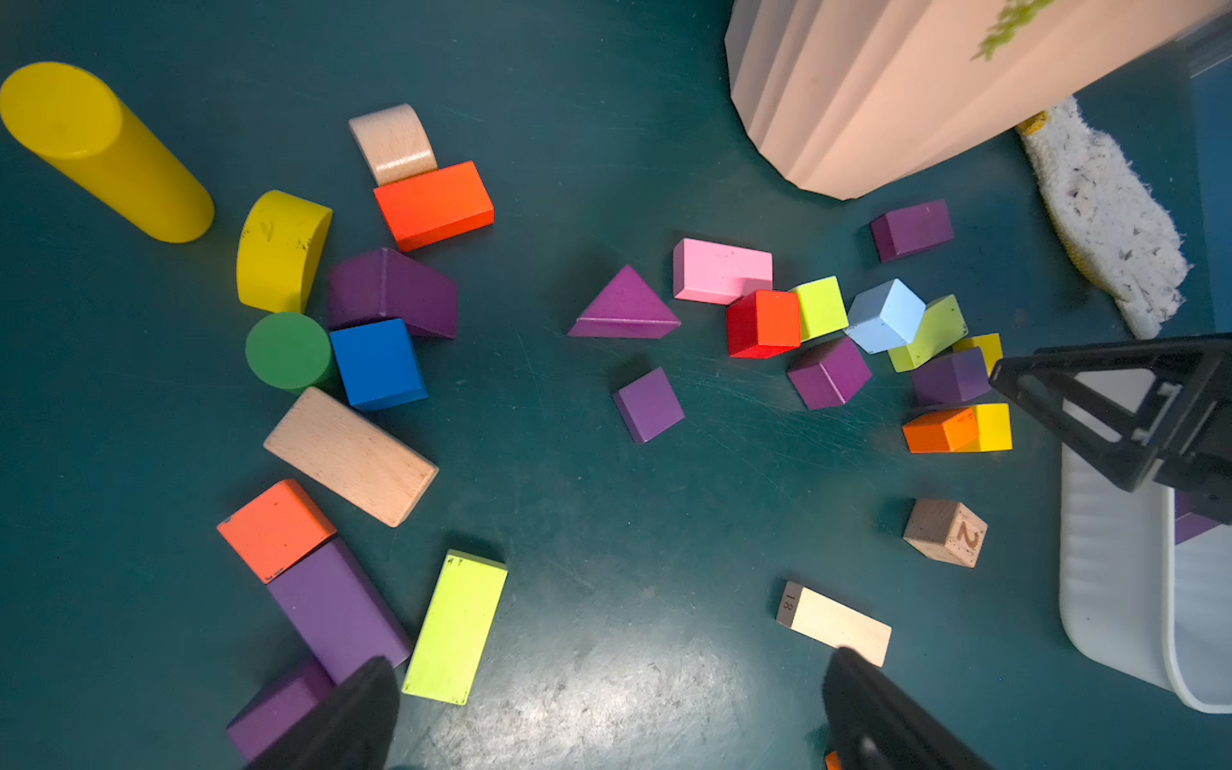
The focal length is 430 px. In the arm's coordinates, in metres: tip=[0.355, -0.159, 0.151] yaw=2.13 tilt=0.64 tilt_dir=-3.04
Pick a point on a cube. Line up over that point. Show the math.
Cube: pixel (887, 308)
Going straight down, the gripper lands at: (525, 549)
Gap right in the image ≈ 0.214 m
Gap up in the image ≈ 0.128 m
Image right, in the arm's axes = (cos(yaw), sin(yaw)) = (cos(2.13), sin(2.13)) = (-0.531, 0.848)
Image up, in the arm's axes = (-sin(yaw), cos(yaw)) = (-0.848, -0.531)
Move = gap right × image right + gap up × image up = 0.214 × (-0.531, 0.848) + 0.128 × (-0.848, -0.531) = (-0.222, 0.114) m
Target = tip + move = (0.355, -0.159) + (-0.222, 0.114) = (0.133, -0.045) m
Length of the move = √((-0.222)² + 0.114²) = 0.250 m
Lined up already (within 0.02 m)? 0.250 ≥ 0.02, so no
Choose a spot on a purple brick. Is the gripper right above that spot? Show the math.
Purple brick: pixel (327, 597)
Going straight down, the gripper lands at: (525, 549)
Gap right in the image ≈ -0.086 m
Gap up in the image ≈ -0.012 m
Image right, in the arm's axes = (cos(yaw), sin(yaw)) = (cos(2.13), sin(2.13)) = (-0.531, 0.848)
Image up, in the arm's axes = (-sin(yaw), cos(yaw)) = (-0.848, -0.531)
Move = gap right × image right + gap up × image up = -0.086 × (-0.531, 0.848) + (-0.012) × (-0.848, -0.531) = (0.056, -0.067) m
Target = tip + move = (0.355, -0.159) + (0.056, -0.067) = (0.411, -0.226) m
Length of the move = √(0.056² + (-0.067)²) = 0.087 m
Lined up (within 0.02 m)? 0.087 ≥ 0.02, so no
